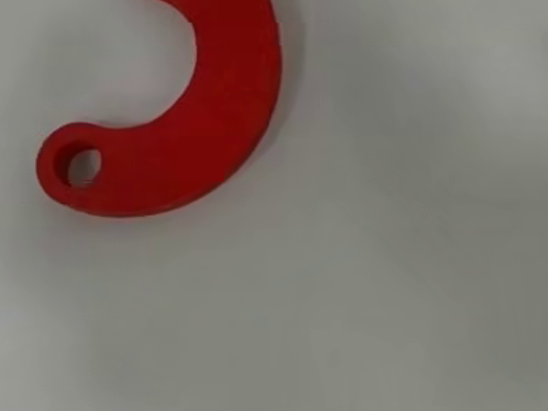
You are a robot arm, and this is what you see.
1. Could you estimate how far the loose red curve at <238, 65> is from the camera?
0.195 meters.
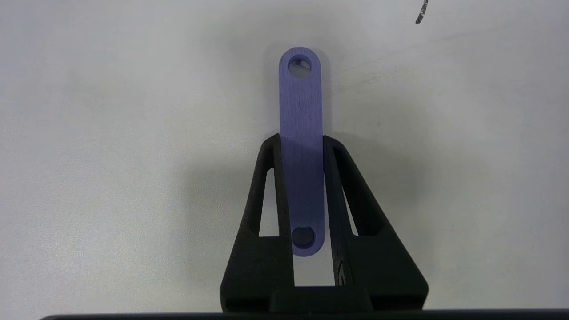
2. Could you estimate how far point <548, 56> is from the camera?
0.126 meters.
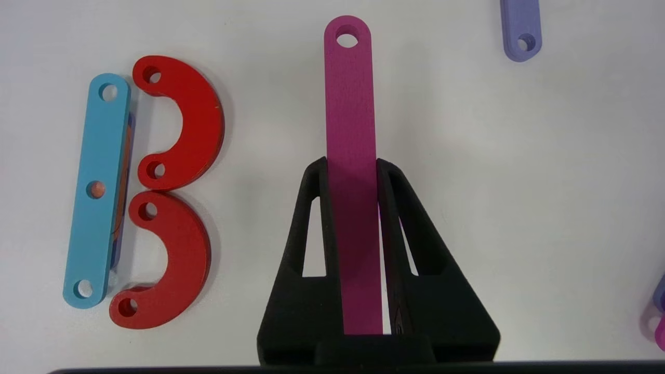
3. Could you estimate how far point <50, 48> is from the camera?
0.184 meters.
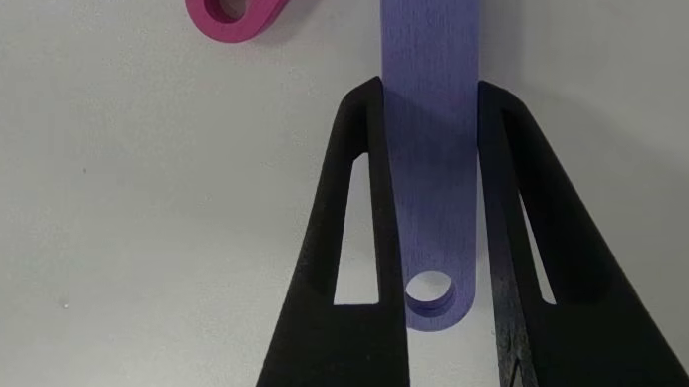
4. Could you estimate how far point <276, 63> is from the camera?
0.134 meters.
